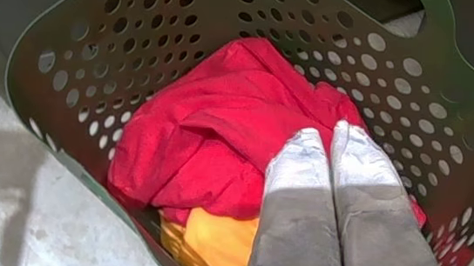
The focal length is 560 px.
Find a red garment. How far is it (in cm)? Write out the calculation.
Position in the image: (203, 140)
Edges: (145, 205), (301, 76)
Apparent size = √((301 − 145)² + (205 − 76)²) = 202 px
Real size ≈ 21.0 cm
Distance from the camera = focal length × real size / apparent size = 560 × 21.0 / 202 = 58.2 cm
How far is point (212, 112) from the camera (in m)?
0.557
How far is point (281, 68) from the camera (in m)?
0.592
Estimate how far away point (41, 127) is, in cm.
45.8
